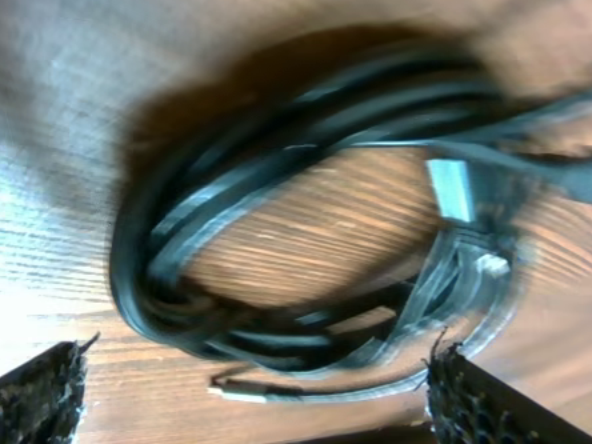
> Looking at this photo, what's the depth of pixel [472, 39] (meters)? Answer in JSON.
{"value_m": 0.096}
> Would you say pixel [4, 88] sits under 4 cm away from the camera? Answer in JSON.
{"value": false}
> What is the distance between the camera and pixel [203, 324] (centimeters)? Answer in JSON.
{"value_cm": 13.8}
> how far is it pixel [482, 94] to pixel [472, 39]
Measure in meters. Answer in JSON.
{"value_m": 0.012}
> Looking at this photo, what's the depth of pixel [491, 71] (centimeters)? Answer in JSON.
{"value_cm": 10.4}
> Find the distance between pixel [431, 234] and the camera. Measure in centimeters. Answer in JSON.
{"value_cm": 15.8}
